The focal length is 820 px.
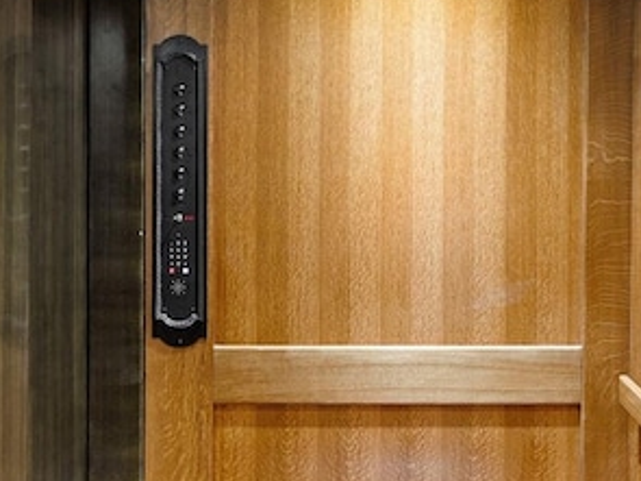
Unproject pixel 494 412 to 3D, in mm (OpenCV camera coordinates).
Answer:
(423, 413, 1982)

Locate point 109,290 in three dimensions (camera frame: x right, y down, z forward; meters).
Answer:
(-0.48, 0.11, 1.97)

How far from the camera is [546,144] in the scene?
6.27ft

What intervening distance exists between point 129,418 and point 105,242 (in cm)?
42

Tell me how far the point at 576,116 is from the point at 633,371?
0.61 meters

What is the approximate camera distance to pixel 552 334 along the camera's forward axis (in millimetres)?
1954

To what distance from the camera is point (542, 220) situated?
193 centimetres

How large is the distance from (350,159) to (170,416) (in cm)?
75

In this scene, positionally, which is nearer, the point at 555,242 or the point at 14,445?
the point at 14,445

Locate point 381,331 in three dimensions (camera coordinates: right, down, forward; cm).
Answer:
(15, 22, 198)

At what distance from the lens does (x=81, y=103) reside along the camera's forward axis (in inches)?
72.8

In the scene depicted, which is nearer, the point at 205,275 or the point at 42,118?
the point at 42,118

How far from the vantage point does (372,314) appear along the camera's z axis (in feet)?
6.49

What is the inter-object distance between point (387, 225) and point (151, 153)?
58 centimetres

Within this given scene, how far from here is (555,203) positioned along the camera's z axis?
1921mm

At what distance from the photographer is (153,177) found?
198cm

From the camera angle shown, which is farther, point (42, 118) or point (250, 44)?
point (250, 44)

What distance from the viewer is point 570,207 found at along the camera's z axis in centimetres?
192

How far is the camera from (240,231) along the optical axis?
1995 millimetres

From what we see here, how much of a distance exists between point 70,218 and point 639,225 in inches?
50.0

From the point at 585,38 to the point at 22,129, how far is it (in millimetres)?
1242
